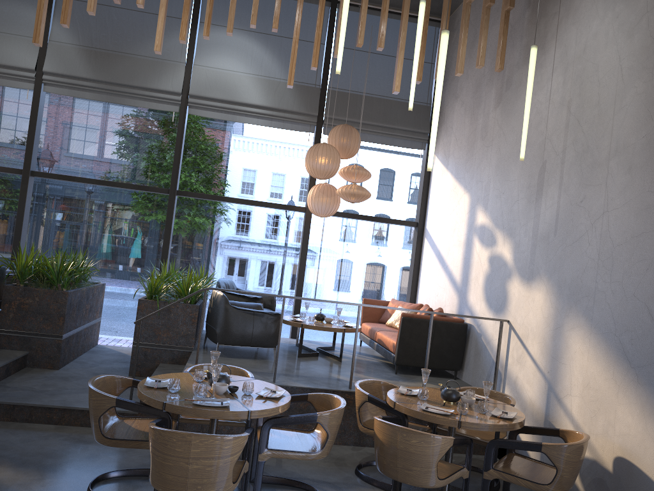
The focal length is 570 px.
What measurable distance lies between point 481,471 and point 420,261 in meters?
4.20

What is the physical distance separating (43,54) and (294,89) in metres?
3.65

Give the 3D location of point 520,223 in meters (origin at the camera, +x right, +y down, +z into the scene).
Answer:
(2.02, -0.23, 5.91)

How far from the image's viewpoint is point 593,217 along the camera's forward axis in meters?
4.70

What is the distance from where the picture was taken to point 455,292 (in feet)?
24.4

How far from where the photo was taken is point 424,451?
3658mm

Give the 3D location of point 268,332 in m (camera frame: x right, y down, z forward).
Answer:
(-0.68, 1.00, 6.57)

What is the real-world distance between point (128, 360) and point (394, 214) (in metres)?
20.3

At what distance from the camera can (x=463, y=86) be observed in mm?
8083

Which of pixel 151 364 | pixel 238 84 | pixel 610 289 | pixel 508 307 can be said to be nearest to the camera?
pixel 610 289

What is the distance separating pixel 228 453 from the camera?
10.3 ft

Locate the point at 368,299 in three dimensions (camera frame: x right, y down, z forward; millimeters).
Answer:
(649, 837, 8788)

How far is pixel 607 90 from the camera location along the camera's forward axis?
4728mm

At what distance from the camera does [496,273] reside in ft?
20.8

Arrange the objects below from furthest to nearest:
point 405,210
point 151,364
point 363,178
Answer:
point 405,210 > point 363,178 > point 151,364

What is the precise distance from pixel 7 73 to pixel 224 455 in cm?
735

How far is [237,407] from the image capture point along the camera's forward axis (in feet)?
12.2

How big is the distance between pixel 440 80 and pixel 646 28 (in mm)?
1726

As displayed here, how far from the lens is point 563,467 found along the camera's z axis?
151 inches

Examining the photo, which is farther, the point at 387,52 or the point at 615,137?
the point at 387,52

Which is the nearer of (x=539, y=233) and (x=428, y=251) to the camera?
(x=539, y=233)

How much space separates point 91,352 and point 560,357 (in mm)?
5901

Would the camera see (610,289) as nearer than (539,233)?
Yes
